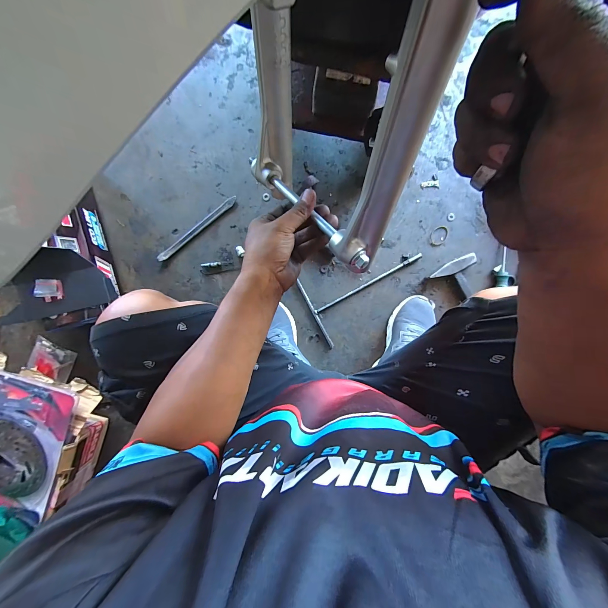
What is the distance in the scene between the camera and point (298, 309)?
2.231 feet

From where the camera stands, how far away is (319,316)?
680mm

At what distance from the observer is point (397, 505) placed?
0.577ft

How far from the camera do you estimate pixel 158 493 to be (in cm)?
19.4

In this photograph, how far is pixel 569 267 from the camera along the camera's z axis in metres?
0.137

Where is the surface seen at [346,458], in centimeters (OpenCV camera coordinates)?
(3.3, 12.0, 20.8)

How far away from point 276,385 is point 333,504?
221 mm

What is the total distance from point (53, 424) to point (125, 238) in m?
0.459

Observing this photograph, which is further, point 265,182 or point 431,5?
point 265,182

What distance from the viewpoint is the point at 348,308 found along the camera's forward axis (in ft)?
2.245

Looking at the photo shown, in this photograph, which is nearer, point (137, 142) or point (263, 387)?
point (263, 387)

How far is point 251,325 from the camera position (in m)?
0.297

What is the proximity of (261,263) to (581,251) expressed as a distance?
247mm

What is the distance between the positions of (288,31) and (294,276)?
233mm

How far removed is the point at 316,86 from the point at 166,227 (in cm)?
47.0

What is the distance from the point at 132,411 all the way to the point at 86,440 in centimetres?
48.4

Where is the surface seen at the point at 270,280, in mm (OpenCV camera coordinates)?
(-38, -26, 301)

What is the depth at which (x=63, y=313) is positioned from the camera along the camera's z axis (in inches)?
24.47

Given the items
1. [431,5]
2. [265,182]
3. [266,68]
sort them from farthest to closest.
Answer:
[265,182]
[266,68]
[431,5]

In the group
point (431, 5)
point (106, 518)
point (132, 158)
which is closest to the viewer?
point (431, 5)

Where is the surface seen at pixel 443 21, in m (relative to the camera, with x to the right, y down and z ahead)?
(0.075, -0.152, 0.144)

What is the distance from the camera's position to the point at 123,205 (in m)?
0.677

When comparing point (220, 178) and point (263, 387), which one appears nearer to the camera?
point (263, 387)
